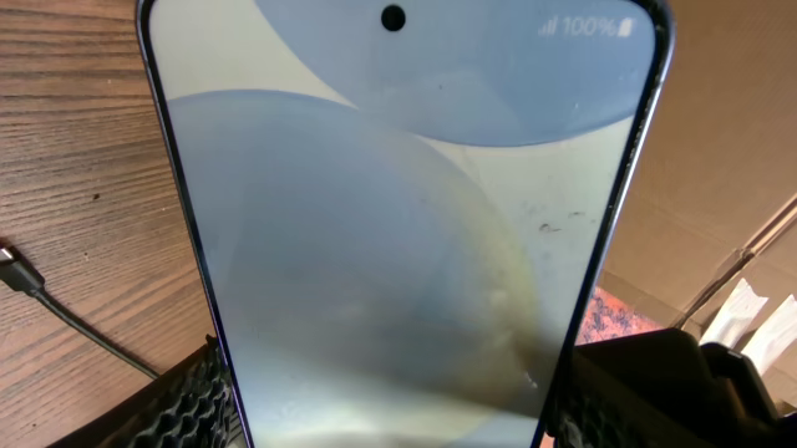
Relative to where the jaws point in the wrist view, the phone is 0.06 m up.
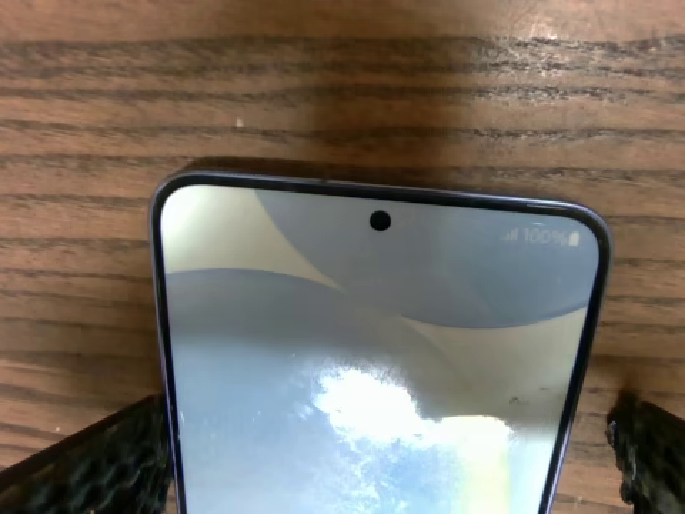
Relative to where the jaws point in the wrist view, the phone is 0.03 m up.
